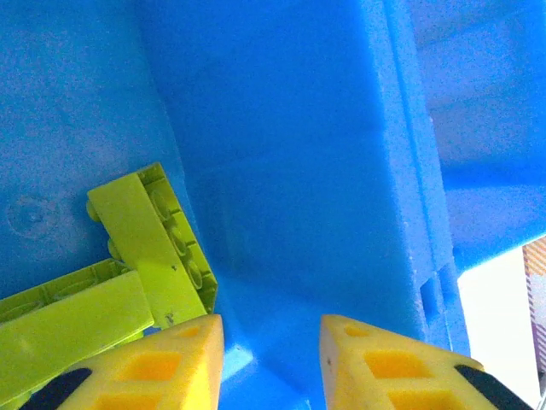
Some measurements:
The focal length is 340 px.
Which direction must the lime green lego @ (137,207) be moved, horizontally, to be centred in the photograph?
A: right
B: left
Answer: A
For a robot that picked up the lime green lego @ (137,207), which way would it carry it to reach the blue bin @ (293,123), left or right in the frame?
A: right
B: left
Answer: A
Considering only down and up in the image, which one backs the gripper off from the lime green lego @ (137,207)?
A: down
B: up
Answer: A
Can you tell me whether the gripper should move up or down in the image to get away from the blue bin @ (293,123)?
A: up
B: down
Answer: B
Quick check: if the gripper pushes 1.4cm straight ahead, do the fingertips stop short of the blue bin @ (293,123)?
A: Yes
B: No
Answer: A
